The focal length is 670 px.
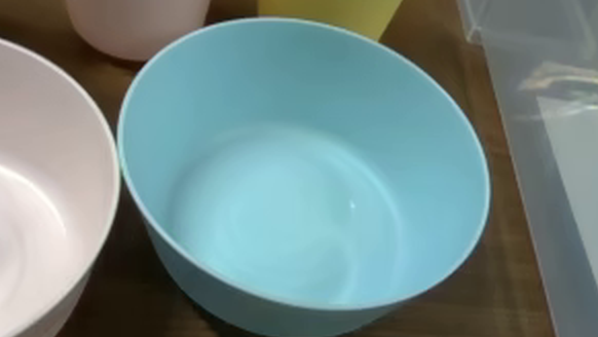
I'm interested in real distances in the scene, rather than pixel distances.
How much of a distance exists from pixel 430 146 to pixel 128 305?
12.0cm

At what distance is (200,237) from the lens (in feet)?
0.775

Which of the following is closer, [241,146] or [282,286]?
[282,286]

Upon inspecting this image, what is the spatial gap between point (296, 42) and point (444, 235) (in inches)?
3.53

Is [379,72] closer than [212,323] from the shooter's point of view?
No

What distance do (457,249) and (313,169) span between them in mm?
79

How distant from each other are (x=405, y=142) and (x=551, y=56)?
0.066 meters

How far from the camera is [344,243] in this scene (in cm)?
24.7

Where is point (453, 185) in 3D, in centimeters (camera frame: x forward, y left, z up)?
(23.3, -5.3, -0.6)

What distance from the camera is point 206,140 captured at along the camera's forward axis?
25.8cm

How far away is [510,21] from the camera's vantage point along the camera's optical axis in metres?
0.303

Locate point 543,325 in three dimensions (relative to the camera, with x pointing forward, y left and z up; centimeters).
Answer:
(24.3, -9.1, -5.9)

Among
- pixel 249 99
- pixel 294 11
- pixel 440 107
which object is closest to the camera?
pixel 440 107

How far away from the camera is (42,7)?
0.979ft

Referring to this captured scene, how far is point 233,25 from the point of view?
0.240 metres

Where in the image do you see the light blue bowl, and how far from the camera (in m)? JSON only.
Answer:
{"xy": [307, 171], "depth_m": 0.266}

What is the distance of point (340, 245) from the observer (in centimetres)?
24.6

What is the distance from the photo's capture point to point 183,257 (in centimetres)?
18.1
